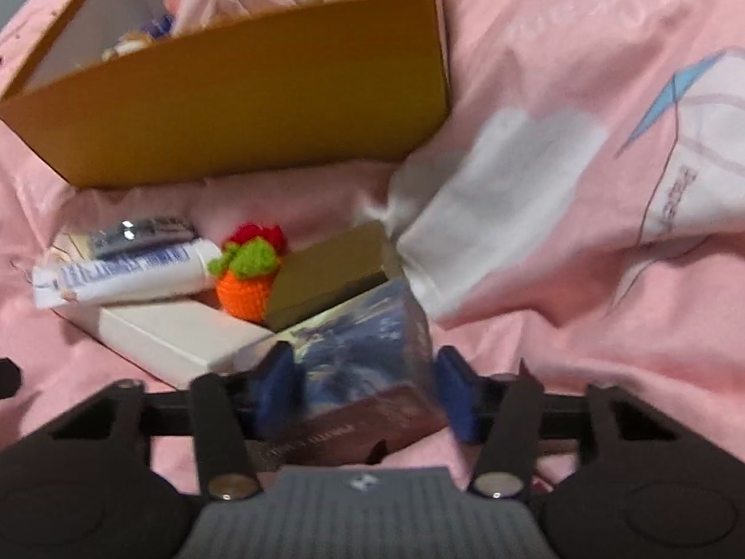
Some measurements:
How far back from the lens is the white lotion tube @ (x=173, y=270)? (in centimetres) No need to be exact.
About 24 centimetres.
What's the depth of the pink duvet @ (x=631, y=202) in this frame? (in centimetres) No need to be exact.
About 14 centimetres.
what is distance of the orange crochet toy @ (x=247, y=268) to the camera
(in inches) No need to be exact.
About 9 inches.
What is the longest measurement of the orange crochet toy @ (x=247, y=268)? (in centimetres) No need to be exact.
About 5 centimetres.
